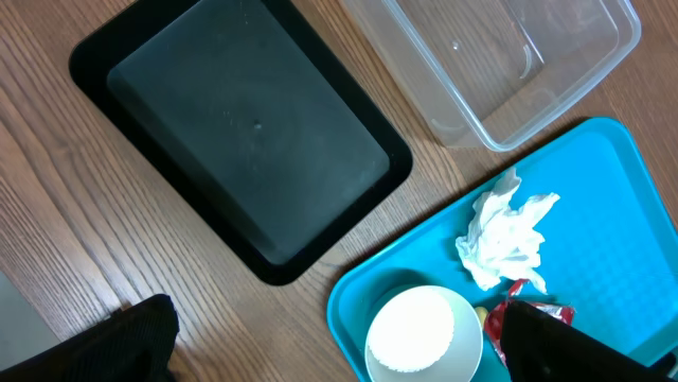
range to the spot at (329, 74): 0.353 meters.
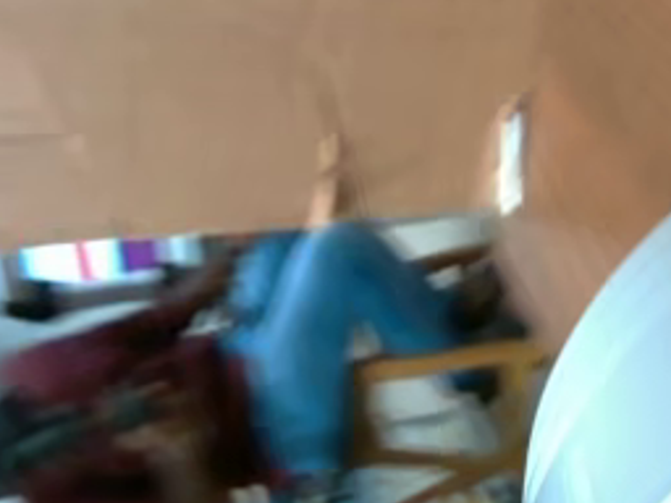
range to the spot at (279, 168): 0.470 meters.
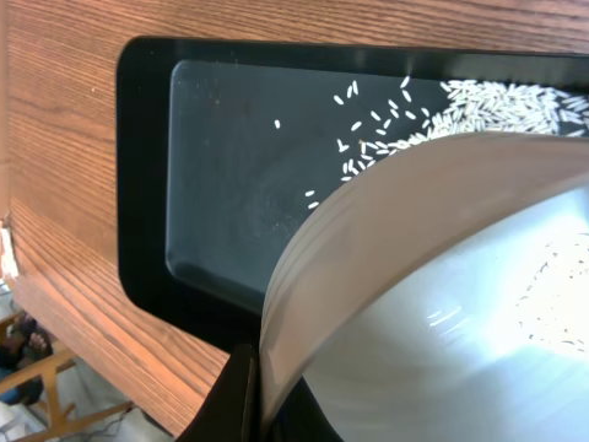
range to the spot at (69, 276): 0.396 meters.
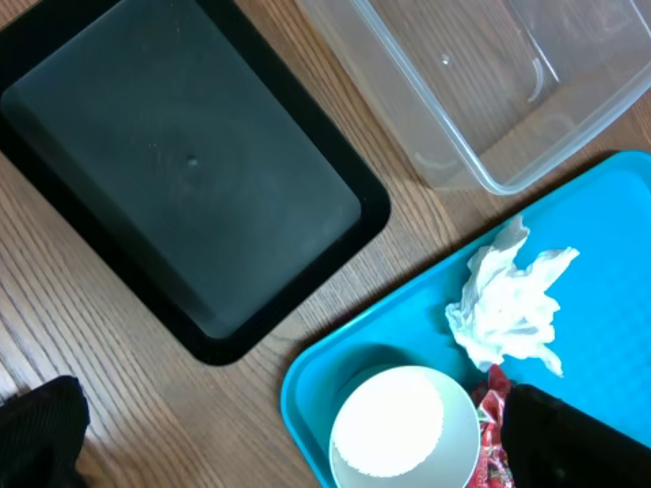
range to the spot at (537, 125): 0.371 meters.
